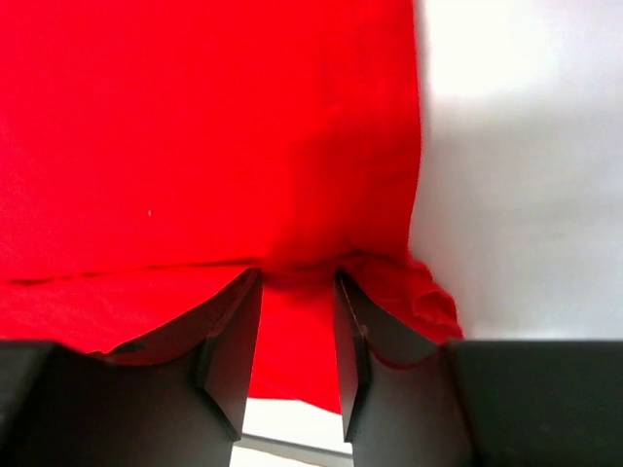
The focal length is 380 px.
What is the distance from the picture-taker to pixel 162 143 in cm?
13.4

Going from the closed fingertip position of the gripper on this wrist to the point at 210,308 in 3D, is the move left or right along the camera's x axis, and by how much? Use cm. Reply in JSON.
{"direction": "left", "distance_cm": 2.1}

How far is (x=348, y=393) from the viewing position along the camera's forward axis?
0.10 metres

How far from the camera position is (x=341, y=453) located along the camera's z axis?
299mm

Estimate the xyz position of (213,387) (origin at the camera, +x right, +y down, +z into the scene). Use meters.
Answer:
(-0.021, 0.032, 0.081)

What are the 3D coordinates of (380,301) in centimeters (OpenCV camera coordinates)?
(2.5, 2.3, 14.2)

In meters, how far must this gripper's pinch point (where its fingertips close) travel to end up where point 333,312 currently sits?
0.02

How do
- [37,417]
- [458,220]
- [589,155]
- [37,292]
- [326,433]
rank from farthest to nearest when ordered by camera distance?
1. [326,433]
2. [37,292]
3. [458,220]
4. [589,155]
5. [37,417]

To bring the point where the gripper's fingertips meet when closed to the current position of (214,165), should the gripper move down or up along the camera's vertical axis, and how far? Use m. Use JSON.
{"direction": "up", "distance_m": 0.042}

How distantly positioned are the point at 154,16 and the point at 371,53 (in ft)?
0.20

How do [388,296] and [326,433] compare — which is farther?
[326,433]

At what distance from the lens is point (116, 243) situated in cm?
17.8

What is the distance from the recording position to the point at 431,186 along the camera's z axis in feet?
0.37

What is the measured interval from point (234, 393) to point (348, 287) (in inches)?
1.86

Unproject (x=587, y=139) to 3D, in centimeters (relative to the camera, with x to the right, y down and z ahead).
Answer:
(6.6, -2.4, 9.0)

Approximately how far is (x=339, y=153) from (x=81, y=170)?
0.11m

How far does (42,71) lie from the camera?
0.13 m

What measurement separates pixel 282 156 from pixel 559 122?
0.248 feet

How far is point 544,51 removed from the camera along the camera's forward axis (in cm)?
8.2

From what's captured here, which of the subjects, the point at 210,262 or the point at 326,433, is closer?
the point at 210,262

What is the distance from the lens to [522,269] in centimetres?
12.1

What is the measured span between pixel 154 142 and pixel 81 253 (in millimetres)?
93

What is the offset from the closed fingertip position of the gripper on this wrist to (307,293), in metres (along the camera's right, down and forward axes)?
(0.004, 0.006, 0.012)

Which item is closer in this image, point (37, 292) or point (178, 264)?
point (178, 264)

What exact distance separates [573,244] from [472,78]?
0.192 feet

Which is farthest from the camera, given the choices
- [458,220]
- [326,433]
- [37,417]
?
[326,433]

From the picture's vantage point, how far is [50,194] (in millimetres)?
171
